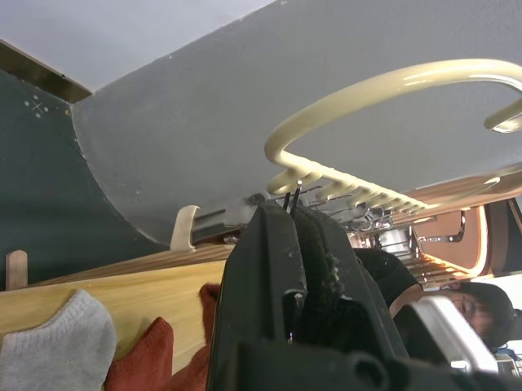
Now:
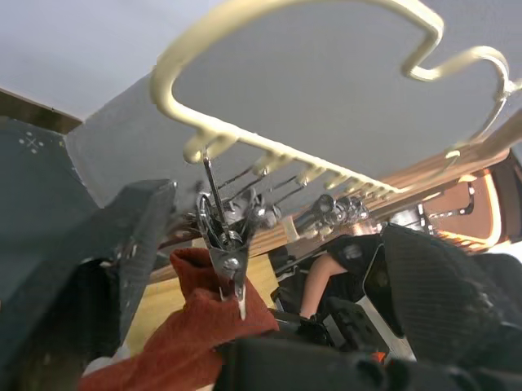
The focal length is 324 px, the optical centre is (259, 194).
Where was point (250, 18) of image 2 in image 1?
moved
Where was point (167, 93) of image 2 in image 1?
moved
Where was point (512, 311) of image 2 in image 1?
on the gripper
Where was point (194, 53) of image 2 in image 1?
moved
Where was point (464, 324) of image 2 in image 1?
on the gripper
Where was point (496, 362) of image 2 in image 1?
on the gripper
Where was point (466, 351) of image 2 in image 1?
on the gripper
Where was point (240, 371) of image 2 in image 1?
on the gripper
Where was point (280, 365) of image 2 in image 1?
on the gripper
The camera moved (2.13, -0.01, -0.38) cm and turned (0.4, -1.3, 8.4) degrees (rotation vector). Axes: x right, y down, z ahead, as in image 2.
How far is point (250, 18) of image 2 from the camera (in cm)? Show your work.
Same point in image 1: it moved, so can't triangulate
Estimated depth ≈ 11.0 cm
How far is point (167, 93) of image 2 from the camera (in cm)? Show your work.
Same point in image 1: it moved, so can't triangulate
Estimated depth ≈ 12.1 cm
